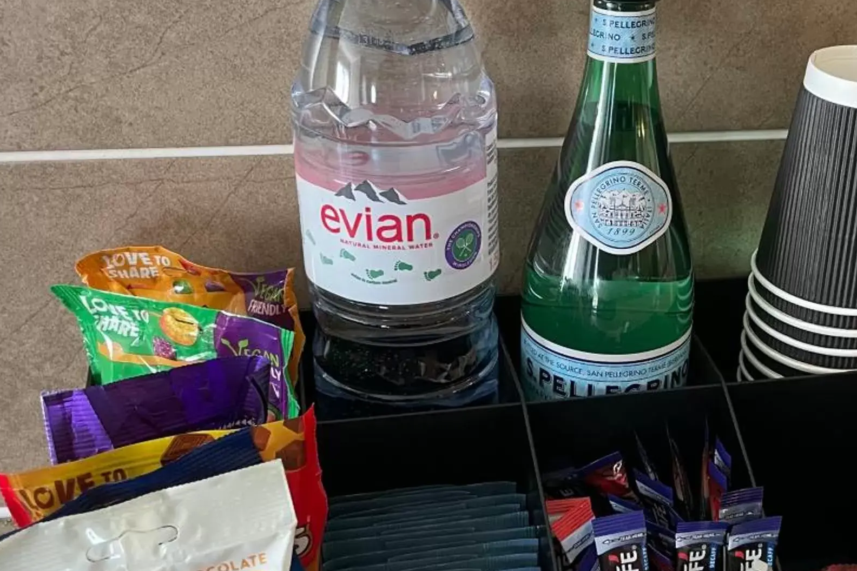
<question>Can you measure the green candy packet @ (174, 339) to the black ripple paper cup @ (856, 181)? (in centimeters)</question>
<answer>31.1 centimeters.</answer>
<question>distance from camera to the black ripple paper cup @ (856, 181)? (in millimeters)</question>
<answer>757 millimeters.</answer>
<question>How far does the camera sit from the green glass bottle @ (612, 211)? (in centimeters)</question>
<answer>76.3 centimeters.</answer>
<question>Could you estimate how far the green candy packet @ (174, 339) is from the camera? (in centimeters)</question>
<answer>73.4 centimeters.</answer>
